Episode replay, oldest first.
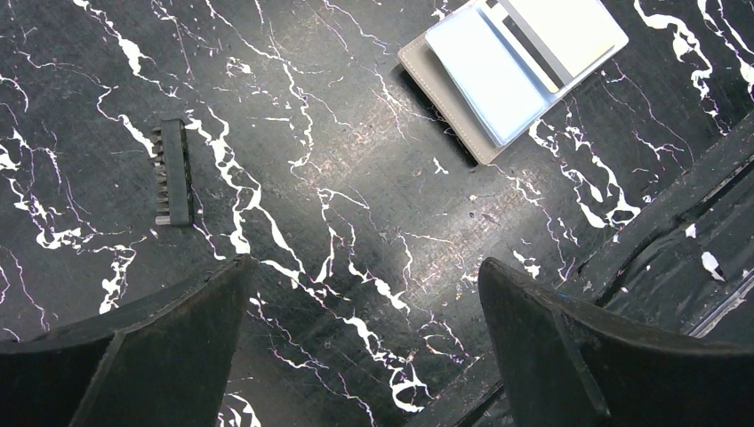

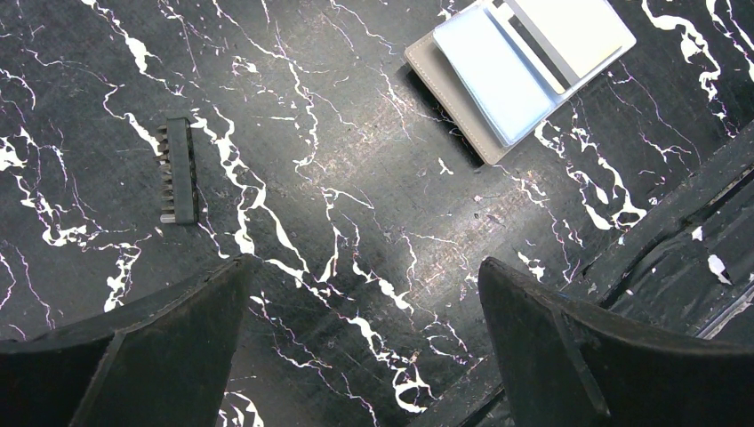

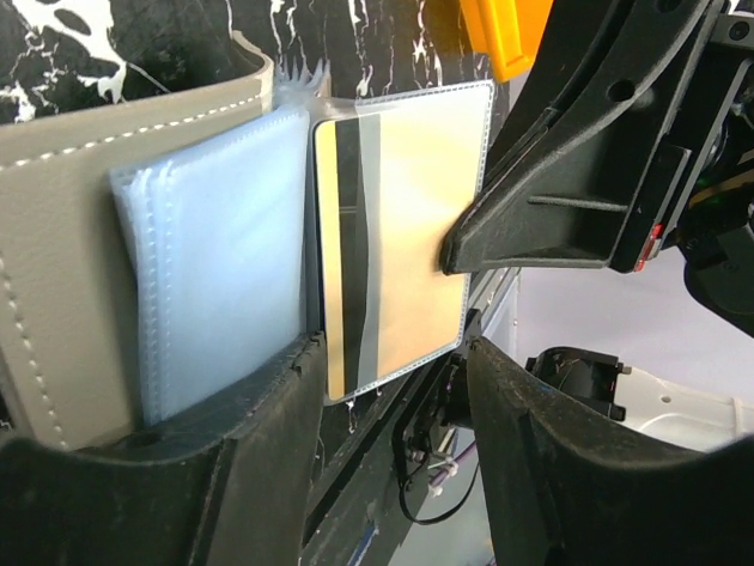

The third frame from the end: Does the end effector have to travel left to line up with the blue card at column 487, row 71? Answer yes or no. no
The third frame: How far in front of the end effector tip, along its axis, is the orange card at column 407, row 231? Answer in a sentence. Projected onto the approach axis, the distance from the fingertips to the orange card at column 407, row 231 comes to 2 cm.
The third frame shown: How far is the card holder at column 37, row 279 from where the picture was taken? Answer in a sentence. In camera coordinates, the card holder at column 37, row 279 has a depth of 8 cm.
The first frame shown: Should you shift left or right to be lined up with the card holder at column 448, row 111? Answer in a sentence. Compared with the jaws, the card holder at column 448, row 111 is off to the right.
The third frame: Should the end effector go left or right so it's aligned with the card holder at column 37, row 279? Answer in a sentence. Horizontally, the card holder at column 37, row 279 is offset from the gripper to the left.
